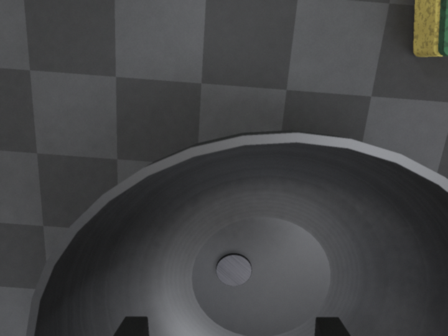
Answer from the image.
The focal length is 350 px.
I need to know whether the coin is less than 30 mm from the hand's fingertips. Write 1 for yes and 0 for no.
0

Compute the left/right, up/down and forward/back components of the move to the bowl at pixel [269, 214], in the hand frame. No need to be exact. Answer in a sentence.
The fingertips need to go 20 mm to the right, 24 mm up and 58 mm forward.

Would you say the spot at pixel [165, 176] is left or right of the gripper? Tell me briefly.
Easy: left.

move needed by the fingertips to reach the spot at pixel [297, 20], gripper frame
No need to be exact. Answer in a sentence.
The spot at pixel [297, 20] is 29 mm to the right, 119 mm up and 59 mm forward.

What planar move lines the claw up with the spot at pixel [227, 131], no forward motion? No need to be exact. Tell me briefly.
Just 2 mm to the left and 68 mm up.

